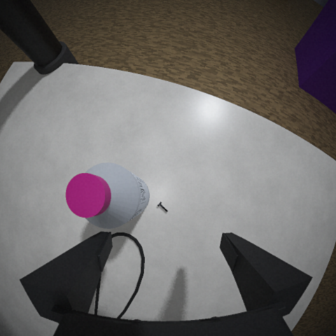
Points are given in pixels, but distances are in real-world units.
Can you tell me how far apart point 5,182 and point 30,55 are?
0.860 ft

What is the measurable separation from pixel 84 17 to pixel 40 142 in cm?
189.3

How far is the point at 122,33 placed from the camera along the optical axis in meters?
1.147

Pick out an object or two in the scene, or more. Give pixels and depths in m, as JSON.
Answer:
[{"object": "bottle", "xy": [97, 195], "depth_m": 0.105}]

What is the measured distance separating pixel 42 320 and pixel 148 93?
0.501 metres

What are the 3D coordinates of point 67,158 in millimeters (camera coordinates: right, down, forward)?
(-162, -17, 254)

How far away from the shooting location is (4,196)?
0.241 meters

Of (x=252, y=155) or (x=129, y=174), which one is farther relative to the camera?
(x=252, y=155)

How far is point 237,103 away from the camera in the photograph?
1042 millimetres

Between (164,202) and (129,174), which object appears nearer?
(129,174)

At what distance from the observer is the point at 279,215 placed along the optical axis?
24.2 cm

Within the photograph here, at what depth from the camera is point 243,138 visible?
261 millimetres

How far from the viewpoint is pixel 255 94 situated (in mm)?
1057

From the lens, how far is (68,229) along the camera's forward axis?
23.6cm

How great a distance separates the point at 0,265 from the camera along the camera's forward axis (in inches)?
8.52

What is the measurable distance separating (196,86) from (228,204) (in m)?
1.006

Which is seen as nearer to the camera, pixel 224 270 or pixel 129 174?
pixel 129 174

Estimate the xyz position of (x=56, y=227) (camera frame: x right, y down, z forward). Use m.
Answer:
(-0.180, 0.099, 0.236)
